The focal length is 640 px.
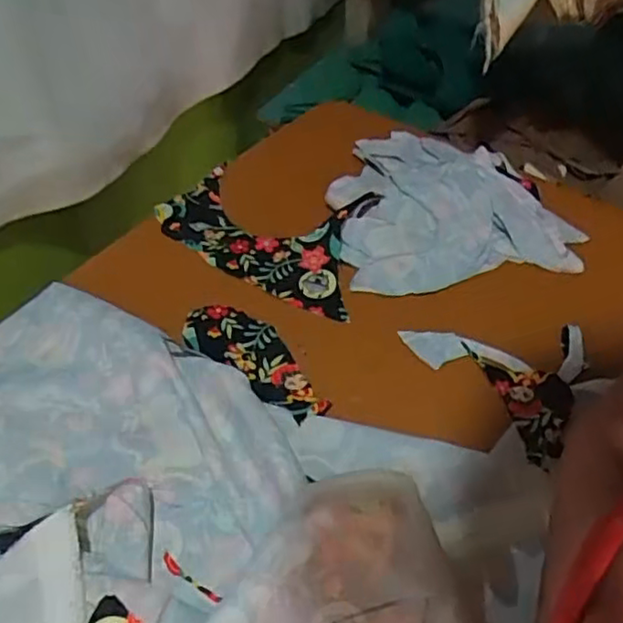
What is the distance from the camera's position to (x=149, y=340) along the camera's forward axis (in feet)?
1.263

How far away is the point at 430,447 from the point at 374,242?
179 millimetres

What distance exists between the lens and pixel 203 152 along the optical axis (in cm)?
79.0

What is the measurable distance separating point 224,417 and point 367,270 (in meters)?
0.173

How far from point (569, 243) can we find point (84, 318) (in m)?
0.369

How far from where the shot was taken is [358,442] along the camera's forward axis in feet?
1.254

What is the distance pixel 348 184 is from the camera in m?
0.523

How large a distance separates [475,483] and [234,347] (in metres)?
0.178

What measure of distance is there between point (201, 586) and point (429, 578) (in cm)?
12.3

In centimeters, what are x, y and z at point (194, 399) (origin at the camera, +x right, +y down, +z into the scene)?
(-6.6, 5.0, 36.3)

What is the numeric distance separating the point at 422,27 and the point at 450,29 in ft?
0.148

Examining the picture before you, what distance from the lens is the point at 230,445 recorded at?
366 millimetres

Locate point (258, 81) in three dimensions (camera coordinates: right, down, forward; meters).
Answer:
(-0.068, -0.298, 0.836)

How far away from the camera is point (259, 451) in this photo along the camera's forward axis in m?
0.349

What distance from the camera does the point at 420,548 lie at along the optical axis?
0.983ft

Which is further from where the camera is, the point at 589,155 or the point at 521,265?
the point at 589,155

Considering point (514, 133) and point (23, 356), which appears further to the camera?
point (514, 133)

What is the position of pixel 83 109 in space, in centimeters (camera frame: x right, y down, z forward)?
(-21.5, -19.1, 60.3)

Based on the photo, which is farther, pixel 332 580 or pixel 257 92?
pixel 257 92

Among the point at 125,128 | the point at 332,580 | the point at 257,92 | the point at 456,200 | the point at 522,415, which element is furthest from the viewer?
the point at 257,92

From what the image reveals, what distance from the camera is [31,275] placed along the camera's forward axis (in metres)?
0.724

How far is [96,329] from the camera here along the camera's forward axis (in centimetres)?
40.7

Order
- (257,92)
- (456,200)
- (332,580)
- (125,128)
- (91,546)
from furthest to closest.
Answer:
(257,92)
(125,128)
(456,200)
(91,546)
(332,580)
